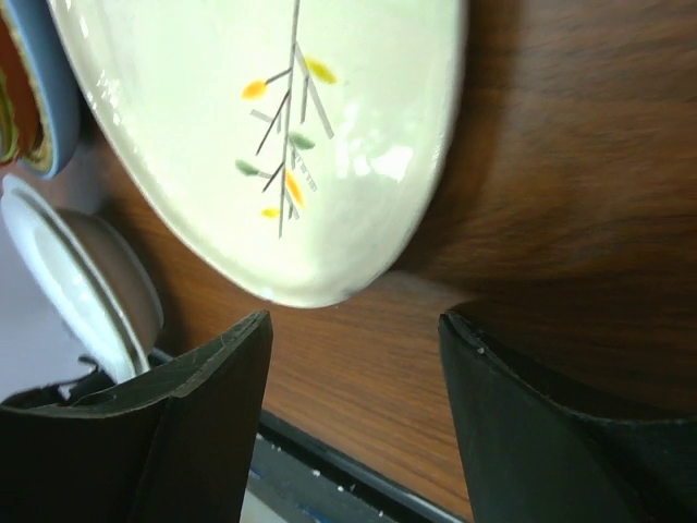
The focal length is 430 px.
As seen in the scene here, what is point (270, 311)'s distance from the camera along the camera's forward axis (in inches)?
9.11

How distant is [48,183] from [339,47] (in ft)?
1.340

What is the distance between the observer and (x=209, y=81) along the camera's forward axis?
0.161 m

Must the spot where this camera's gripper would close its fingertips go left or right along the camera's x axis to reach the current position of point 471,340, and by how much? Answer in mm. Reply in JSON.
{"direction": "right", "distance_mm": 32}

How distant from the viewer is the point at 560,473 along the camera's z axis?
6.2 cm

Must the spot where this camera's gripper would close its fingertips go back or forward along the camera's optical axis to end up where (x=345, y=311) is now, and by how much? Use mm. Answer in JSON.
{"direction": "forward", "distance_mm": 37}

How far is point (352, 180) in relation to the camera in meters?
0.135

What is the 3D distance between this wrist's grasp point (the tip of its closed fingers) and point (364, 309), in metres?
0.029

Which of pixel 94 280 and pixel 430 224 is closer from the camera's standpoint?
pixel 430 224

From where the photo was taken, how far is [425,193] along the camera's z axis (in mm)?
112

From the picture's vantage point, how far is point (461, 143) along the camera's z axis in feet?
0.379

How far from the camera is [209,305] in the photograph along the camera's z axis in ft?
0.931

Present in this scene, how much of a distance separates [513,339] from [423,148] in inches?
2.64

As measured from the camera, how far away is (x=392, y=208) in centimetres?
12.7

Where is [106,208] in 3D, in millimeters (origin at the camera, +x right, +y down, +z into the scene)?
(-194, -46, 329)

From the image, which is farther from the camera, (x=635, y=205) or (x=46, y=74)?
(x=46, y=74)

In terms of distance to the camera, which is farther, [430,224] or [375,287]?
[375,287]

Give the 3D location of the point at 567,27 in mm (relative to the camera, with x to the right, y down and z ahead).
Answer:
(44, -50, 88)

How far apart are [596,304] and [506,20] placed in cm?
7.4

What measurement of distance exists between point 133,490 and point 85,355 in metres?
0.643

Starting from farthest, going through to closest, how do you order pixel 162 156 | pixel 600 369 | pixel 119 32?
pixel 162 156
pixel 119 32
pixel 600 369

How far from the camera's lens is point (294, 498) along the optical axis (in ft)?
1.142

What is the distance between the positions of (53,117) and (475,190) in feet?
0.769

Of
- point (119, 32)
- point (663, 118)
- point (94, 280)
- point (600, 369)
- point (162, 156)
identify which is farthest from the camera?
point (94, 280)

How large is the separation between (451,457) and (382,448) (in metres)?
0.046

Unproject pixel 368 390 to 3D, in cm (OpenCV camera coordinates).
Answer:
(0.6, 5.8, 20.5)

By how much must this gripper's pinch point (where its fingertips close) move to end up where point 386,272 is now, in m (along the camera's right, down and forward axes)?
(0.012, -0.016, 0.009)
